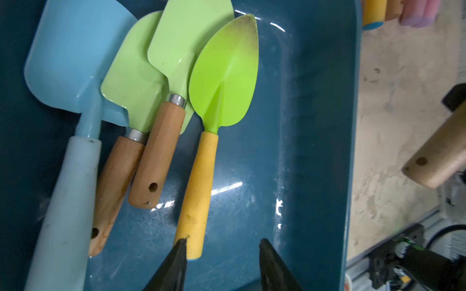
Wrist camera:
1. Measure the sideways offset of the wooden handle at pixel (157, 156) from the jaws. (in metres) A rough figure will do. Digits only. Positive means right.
-0.05
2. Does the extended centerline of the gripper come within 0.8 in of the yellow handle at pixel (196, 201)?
No.
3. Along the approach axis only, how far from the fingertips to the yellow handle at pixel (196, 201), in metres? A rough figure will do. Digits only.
0.04
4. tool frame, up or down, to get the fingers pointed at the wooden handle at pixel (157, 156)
up
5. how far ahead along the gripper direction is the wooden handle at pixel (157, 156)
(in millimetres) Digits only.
45
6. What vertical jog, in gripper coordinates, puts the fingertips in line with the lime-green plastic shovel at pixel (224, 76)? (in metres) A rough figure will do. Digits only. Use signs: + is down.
-0.07
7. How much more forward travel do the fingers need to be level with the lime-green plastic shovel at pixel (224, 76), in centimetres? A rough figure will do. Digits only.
10
